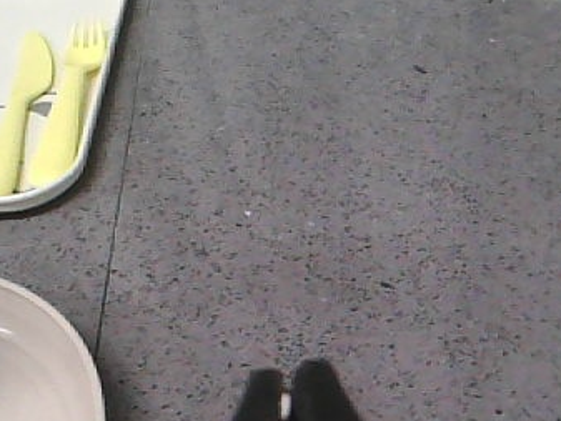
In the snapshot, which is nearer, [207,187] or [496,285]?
[496,285]

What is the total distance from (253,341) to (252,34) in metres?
0.254

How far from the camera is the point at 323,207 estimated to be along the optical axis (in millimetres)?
400

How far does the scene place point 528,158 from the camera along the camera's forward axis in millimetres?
416

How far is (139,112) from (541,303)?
0.817 feet

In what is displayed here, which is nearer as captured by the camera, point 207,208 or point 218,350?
point 218,350

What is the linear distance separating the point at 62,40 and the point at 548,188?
1.044 ft

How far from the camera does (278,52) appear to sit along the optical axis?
510mm

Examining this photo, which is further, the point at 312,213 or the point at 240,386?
the point at 312,213

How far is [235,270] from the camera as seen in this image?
0.371 m

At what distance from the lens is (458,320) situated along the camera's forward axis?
1.116 feet

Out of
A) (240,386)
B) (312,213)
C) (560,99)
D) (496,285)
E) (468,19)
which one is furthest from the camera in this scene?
(468,19)

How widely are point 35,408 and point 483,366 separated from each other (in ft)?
0.571

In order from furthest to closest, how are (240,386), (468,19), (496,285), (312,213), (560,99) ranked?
(468,19) > (560,99) > (312,213) > (496,285) > (240,386)

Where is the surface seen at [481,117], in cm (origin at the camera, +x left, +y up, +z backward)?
(-11.0, 5.1, -44.5)

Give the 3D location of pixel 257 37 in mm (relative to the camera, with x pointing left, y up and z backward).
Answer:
(15, 111, -526)

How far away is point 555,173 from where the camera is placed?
0.405 meters

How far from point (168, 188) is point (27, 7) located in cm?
23.2

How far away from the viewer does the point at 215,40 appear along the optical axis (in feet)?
1.726

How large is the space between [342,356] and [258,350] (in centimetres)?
3.4

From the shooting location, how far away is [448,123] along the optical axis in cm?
44.2

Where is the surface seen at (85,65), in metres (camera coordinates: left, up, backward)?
(0.117, 0.087, -0.495)

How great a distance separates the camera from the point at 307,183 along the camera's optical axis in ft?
1.356
